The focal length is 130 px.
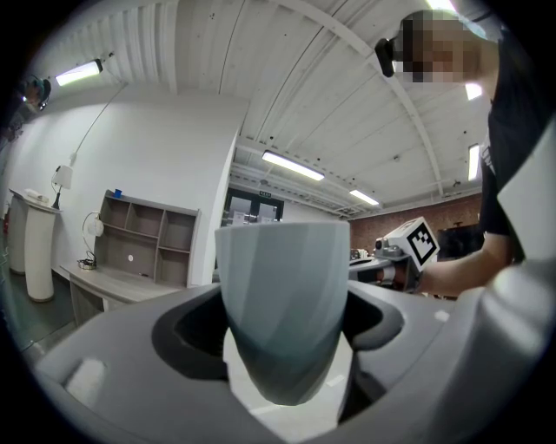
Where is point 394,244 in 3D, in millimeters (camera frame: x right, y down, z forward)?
(198, 39, 181)

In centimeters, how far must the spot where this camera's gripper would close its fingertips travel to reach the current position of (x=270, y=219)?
403.4

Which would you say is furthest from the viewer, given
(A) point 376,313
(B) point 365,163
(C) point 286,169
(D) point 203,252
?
(C) point 286,169

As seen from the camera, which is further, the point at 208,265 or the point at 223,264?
the point at 208,265

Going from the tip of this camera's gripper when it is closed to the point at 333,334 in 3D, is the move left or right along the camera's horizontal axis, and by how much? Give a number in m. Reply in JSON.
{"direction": "right", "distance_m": 0.032}

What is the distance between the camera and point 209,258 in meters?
1.157

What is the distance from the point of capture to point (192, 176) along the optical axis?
1.003m

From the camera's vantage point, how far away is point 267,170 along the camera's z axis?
115.30 inches

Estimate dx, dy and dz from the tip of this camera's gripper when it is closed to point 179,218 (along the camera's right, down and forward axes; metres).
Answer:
(-0.822, -0.081, 0.805)

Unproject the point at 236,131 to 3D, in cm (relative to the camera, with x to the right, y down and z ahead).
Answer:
(-47.9, -101.3, 125.9)

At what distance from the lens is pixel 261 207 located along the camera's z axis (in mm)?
4055

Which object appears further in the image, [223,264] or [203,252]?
[203,252]

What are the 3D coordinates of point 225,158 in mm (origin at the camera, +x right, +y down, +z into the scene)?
(-527, -619, 1153)

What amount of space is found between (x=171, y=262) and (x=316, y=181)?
10.767 feet

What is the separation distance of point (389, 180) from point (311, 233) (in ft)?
12.269

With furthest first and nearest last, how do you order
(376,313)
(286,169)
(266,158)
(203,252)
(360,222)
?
(360,222) → (286,169) → (266,158) → (203,252) → (376,313)

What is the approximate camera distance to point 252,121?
5.562ft

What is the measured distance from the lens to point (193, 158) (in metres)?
1.018

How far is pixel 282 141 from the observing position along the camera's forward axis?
206.7cm

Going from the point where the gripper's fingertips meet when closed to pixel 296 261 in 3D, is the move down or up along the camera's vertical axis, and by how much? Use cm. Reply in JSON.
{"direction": "up", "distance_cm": 3.3}

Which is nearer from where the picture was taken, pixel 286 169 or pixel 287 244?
pixel 287 244

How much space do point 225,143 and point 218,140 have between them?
0.255 feet

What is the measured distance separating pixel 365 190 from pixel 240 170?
3.354m

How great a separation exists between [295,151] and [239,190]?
218.4 cm

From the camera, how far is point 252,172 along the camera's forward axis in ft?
9.508

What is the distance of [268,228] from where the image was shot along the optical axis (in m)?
0.067

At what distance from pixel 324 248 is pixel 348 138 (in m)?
2.404
